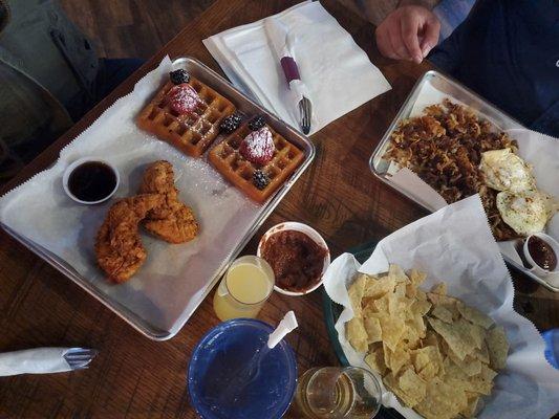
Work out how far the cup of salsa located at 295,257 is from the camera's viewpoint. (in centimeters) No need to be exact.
92 centimeters.
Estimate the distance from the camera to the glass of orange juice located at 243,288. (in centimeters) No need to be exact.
86 centimeters.
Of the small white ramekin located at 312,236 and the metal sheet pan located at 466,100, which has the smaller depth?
The small white ramekin.
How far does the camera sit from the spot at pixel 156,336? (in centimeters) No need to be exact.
84 centimeters.
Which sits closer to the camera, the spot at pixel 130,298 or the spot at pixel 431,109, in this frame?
The spot at pixel 130,298.
